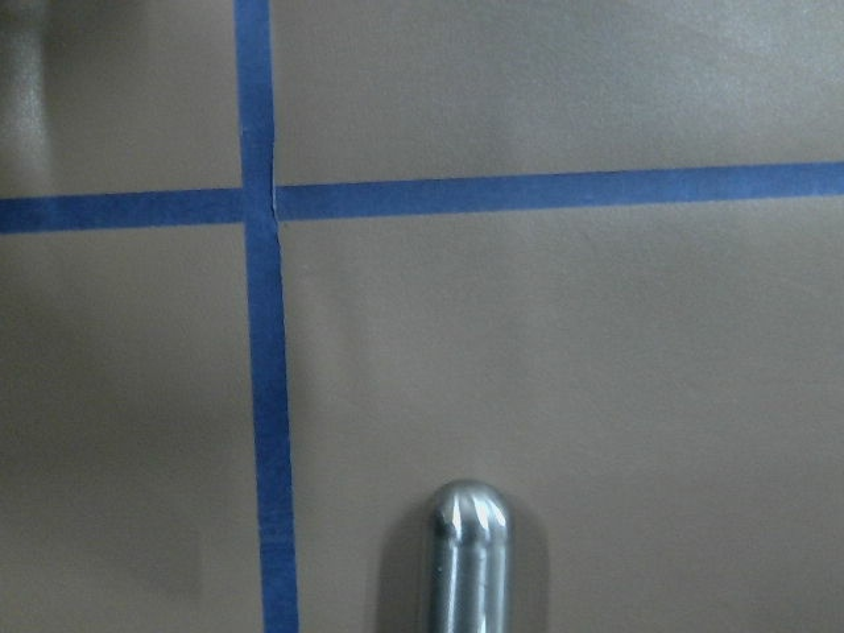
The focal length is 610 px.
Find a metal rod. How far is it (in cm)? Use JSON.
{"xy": [470, 517], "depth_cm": 15.3}
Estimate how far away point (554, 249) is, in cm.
17.3
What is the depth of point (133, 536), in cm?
16.8
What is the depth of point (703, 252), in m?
0.17
